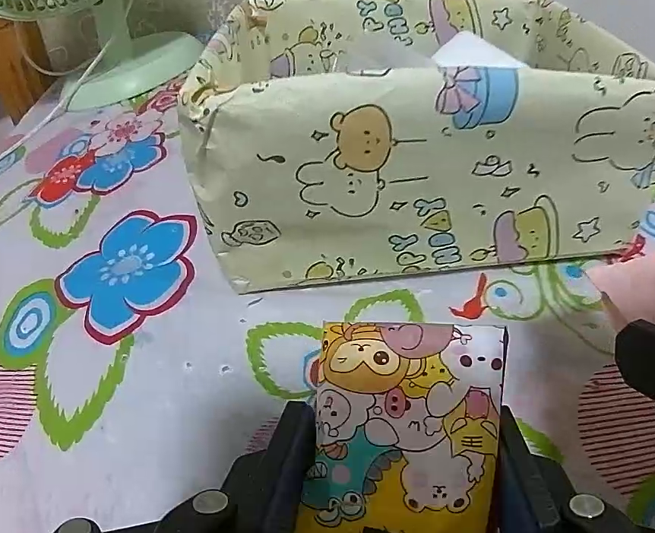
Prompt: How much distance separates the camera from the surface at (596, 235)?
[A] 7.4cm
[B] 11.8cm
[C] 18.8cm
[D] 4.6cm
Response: C

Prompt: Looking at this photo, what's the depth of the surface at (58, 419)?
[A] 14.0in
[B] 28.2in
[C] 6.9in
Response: C

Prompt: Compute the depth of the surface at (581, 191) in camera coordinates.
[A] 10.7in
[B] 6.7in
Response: B

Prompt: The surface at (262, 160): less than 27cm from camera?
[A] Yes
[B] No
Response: A

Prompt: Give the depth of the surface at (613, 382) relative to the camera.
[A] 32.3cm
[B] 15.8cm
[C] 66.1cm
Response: B

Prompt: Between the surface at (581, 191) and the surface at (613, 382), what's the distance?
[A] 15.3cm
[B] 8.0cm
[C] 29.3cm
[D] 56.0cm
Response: B

